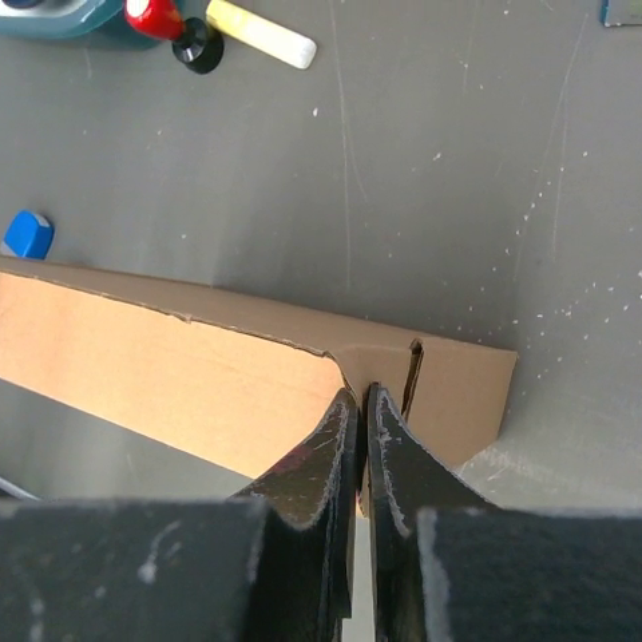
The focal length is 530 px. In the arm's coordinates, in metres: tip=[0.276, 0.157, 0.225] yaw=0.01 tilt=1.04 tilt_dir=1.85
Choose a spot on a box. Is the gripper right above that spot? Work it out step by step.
Box: pixel (222, 375)
Where the gripper would land: (437, 393)
Gap right in the picture ≈ -0.071 m
Gap up in the picture ≈ 0.007 m
Picture right, in the arm's axes = (cos(yaw), sin(yaw)) = (cos(0.01), sin(0.01)) = (1.000, 0.010)
Picture up, in the arm's axes = (-sin(yaw), cos(yaw)) = (-0.010, 1.000)
Move = gap right * picture right + gap up * picture up = -0.071 * (1.000, 0.010) + 0.007 * (-0.010, 1.000) = (-0.071, 0.006) m
New position = tip + move = (0.276, 0.157) + (-0.071, 0.006) = (0.205, 0.163) m
Distance to move = sqrt((-0.071)^2 + 0.006^2) = 0.071 m
Lined up (within 0.02 m)? 0.071 >= 0.02, so no
